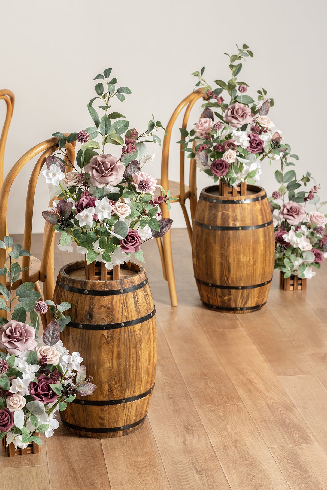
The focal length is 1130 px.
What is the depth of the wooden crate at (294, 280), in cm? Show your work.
Edge pixels: (279, 280), (306, 288)
Actual span ≈ 11.7 cm
Span in pixels = √((306 − 279)² + (288 − 280)²) = 28 px
Depth = focal length × actual span / span in pixels = 1130 × 11.7 / 28 = 472.2 cm
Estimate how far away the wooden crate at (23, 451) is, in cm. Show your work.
Edge pixels: (2, 445), (40, 451)
Actual span ≈ 11.7 cm
Span in pixels = √((40 − 2)² + (451 − 445)²) = 38 px
Depth = focal length × actual span / span in pixels = 1130 × 11.7 / 38 = 347.9 cm
